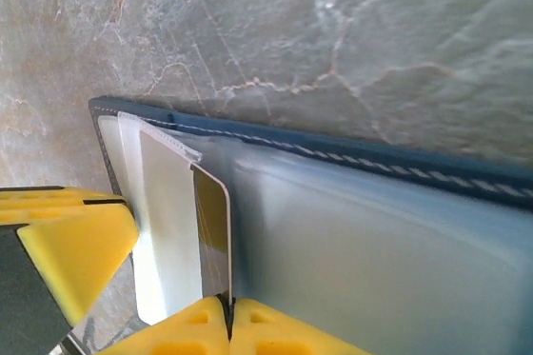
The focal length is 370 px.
Measured only along the gripper's pointing direction, how far away from the fingertips is the card at column 210, row 238? -> around 1.3cm
sideways move needed to align with the card at column 210, row 238? -> left by 0.6cm
